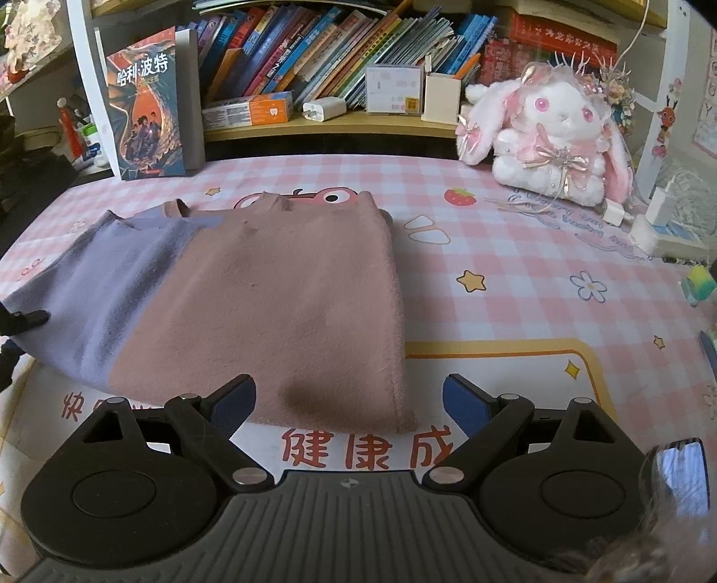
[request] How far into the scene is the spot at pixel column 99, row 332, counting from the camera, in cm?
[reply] 21.7
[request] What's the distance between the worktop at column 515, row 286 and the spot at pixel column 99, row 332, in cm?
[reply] 35.0
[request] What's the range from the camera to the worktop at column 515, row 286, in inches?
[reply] 10.3
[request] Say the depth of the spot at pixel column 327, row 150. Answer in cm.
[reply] 46.1
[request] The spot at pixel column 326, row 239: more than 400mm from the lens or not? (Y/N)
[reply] N
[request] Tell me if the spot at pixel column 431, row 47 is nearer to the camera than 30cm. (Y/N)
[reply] N
